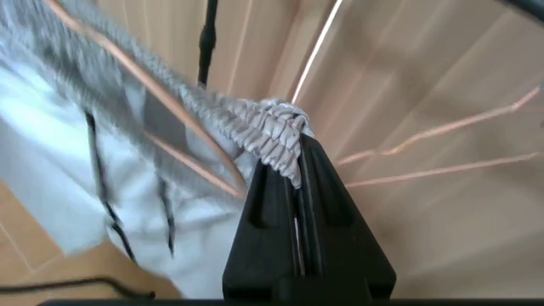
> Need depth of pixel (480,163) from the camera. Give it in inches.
Roughly 22.2 in.
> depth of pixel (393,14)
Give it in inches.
Roughly 18.9 in.
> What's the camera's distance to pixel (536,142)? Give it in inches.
Roughly 19.0 in.
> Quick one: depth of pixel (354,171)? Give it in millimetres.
Roughly 771 mm.
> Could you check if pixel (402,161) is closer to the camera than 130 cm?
Yes.
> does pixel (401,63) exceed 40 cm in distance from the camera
Yes.
